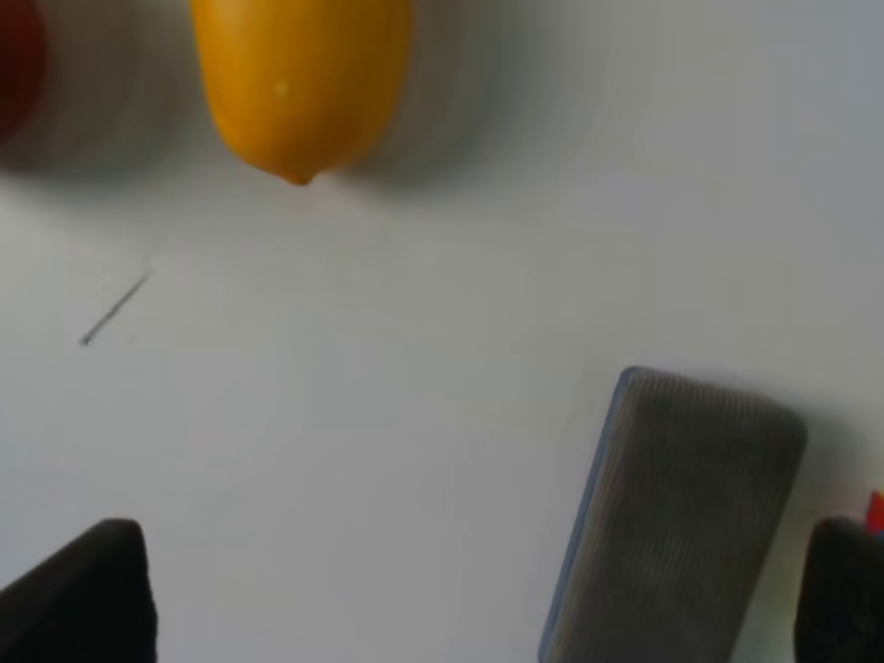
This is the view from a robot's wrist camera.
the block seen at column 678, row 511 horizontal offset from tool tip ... Right 7 centimetres
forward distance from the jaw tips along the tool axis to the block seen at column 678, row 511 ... 12 centimetres
